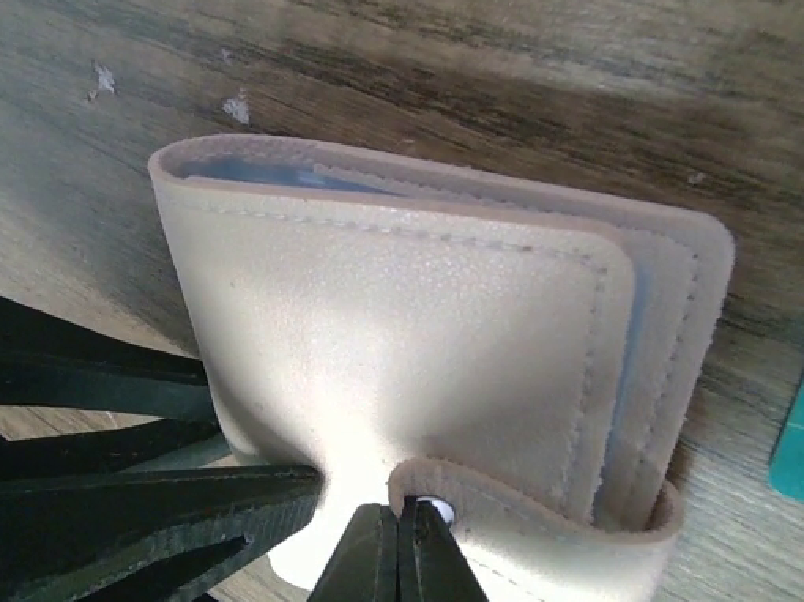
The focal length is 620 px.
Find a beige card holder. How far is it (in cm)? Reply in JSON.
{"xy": [480, 341], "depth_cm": 7.5}
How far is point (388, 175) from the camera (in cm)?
8.6
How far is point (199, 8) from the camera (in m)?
0.09
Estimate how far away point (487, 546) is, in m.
0.09
